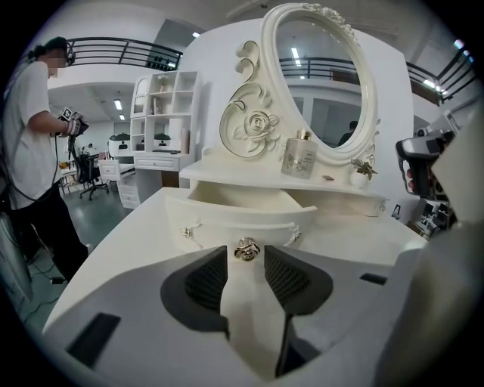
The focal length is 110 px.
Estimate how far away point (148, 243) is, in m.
0.131
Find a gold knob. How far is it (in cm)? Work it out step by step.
Pixel: (246, 249)
Opposite edges: (243, 260), (253, 238)
Size in pixels = √((253 - 243)² + (260 - 238)²) = 24 px
True size ≈ 2.4 cm
Depth = focal length × true size / size in pixels = 110 × 2.4 / 24 = 11.0 cm
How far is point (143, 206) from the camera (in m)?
0.197
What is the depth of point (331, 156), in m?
0.296
